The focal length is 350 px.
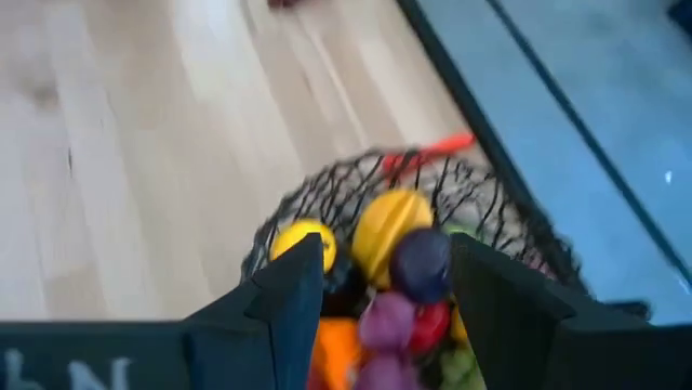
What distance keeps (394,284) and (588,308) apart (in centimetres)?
23.4

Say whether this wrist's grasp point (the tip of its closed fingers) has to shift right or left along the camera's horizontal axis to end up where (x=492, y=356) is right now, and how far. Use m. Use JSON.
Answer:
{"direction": "right", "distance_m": 0.024}

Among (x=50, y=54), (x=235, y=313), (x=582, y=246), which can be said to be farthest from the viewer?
(x=582, y=246)

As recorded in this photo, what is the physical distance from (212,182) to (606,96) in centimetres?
202.8

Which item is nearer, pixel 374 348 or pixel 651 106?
pixel 374 348

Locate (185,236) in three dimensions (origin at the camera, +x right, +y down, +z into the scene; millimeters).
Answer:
(-168, 46, 370)

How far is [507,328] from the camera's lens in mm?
75

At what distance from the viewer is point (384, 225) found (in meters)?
0.325

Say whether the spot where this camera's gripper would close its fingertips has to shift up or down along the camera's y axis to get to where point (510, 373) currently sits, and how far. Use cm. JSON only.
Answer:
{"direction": "down", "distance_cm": 2.0}

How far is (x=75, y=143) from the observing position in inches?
15.01

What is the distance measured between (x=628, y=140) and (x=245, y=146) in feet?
6.344

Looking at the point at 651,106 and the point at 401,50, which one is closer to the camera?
the point at 401,50

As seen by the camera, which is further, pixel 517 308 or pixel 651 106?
pixel 651 106

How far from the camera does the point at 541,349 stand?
65 millimetres

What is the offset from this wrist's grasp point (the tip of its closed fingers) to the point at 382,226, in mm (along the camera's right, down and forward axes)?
(24, 12, 216)

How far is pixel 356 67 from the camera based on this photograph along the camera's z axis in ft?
1.612

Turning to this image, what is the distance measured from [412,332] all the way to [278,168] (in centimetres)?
23.8

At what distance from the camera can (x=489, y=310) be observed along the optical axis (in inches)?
3.24

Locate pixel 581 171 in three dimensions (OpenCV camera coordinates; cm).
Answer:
(104.3, -9.6, 153.1)

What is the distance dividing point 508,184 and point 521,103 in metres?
1.346

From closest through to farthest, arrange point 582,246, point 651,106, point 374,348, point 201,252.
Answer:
point 374,348, point 201,252, point 582,246, point 651,106

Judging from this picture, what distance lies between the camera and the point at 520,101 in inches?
63.36

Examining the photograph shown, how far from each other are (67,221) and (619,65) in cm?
238.1

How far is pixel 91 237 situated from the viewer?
35.2 cm

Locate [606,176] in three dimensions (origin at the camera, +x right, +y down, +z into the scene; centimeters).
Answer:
(116.9, -7.8, 155.0)

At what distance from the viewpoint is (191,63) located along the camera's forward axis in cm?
44.4

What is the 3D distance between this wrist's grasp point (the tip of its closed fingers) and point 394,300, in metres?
0.183
